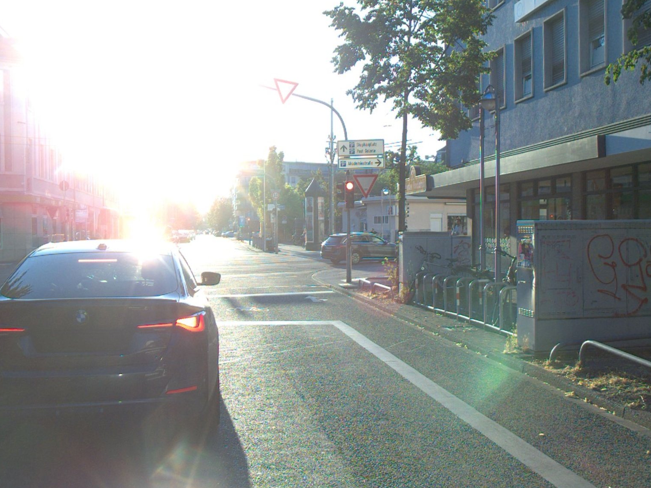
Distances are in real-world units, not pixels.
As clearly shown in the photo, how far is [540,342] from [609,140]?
5.81 m

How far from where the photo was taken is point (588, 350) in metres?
7.68

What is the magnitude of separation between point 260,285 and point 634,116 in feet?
37.8

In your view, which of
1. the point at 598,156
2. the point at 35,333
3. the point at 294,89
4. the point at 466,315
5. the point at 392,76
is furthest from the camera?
the point at 294,89

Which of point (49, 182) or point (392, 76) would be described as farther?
point (49, 182)

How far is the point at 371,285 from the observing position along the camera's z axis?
20.3 meters

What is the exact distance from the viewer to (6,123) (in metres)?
40.0

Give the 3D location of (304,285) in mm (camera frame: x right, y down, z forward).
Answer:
(-652, 1208, 21016)

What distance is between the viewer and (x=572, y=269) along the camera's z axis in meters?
8.90

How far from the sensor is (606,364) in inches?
308

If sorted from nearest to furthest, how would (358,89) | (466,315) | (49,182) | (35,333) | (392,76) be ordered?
(35,333), (466,315), (392,76), (358,89), (49,182)

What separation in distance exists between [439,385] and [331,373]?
49.4 inches

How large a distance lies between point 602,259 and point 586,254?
22 centimetres

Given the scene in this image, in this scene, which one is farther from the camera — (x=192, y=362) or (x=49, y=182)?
(x=49, y=182)

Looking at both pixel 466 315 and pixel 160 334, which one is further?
pixel 466 315

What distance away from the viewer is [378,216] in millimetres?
58379

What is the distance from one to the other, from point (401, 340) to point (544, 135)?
10.4m

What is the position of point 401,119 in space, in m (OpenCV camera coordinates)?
(1.74, -2.73, 15.89)

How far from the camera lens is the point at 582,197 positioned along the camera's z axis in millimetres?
16967

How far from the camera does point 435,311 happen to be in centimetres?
1348

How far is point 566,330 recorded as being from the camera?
890 centimetres

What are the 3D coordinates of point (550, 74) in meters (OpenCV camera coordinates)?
(6.02, -4.32, 18.54)

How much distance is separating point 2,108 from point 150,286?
39853mm
